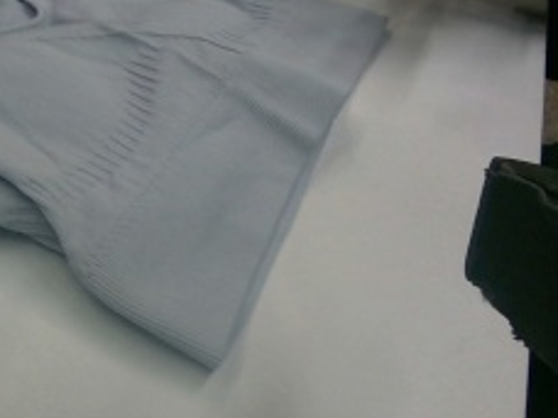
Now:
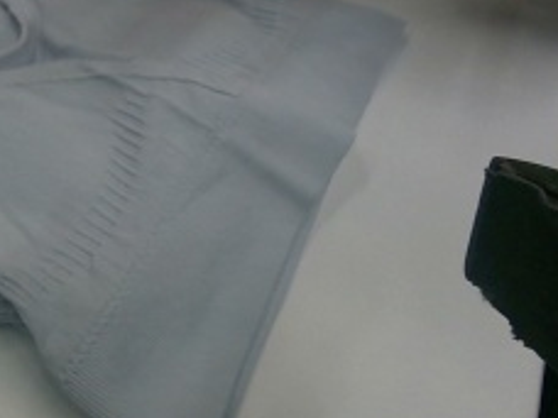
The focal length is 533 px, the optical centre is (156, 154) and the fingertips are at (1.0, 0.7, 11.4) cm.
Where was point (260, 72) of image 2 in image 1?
[260, 46]
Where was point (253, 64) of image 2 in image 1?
[252, 42]
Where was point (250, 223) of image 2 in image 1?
[257, 158]
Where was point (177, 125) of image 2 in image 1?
[188, 74]
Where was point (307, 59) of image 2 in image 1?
[301, 42]
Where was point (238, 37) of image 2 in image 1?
[237, 23]
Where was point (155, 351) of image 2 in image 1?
[172, 254]
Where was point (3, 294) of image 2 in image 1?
[30, 195]
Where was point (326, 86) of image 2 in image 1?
[320, 63]
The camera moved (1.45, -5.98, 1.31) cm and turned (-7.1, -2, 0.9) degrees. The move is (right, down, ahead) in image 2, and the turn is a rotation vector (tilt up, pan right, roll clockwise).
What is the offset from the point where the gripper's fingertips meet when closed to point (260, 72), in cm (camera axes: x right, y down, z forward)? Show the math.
Match in image 1: (260, 46)
Lens distortion: small
Without the rotation = (260, 46) rotated by (7.1, 2, -0.9) degrees = (281, -28)
Parallax in y = -28 − 72 = -100 px
Pixels from centre = -28 − 154 = -182 px
Depth = (focal length × move down − pixels from centre × move ahead) ÷ parallax = (533 × (-5.98) − (-182) × 1.31) ÷ (-100) = (-3187.34 − (-238.42)) ÷ (-100) = -2948.92 ÷ (-100) = 29.5 cm
Right of the camera = (x − centre x) × depth ÷ focal length = (260 − 156) × 29.5 ÷ 533 = 5.8 cm
Down from the camera = (y − centre y) × depth ÷ focal length = (72 − 154) × 29.5 ÷ 533 = -4.5 cm
From the fingertips = (right, down, depth) − fingertips = (5.8, -4.5, 29.5) − (1.0, 0.7, 11.4) = (4.8, -5.2, 18.1) cm
Between the fingers? no
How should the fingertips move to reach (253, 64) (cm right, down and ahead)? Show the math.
Match in image 1: (252, 42)
Lens distortion: small
Without the rotation = (252, 42) rotated by (7.1, 2, -0.9) degrees = (273, -32)
Parallax in y = -32 − 64 = -96 px
Pixels from centre = -32 − 154 = -186 px
Depth = (focal length × move down − pixels from centre × move ahead) ÷ parallax = (533 × (-5.98) − (-186) × 1.31) ÷ (-96) = (-3187.34 − (-243.66)) ÷ (-96) = -2943.68 ÷ (-96) = 30.7 cm
Right of the camera = (x − centre x) × depth ÷ focal length = (253 − 156) × 30.7 ÷ 533 = 5.6 cm
Down from the camera = (y − centre y) × depth ÷ focal length = (64 − 154) × 30.7 ÷ 533 = -5.2 cm
From the fingertips = (right, down, depth) − fingertips = (5.6, -5.2, 30.7) − (1.0, 0.7, 11.4) = (4.6, -5.9, 19.3) cm
Between the fingers? no
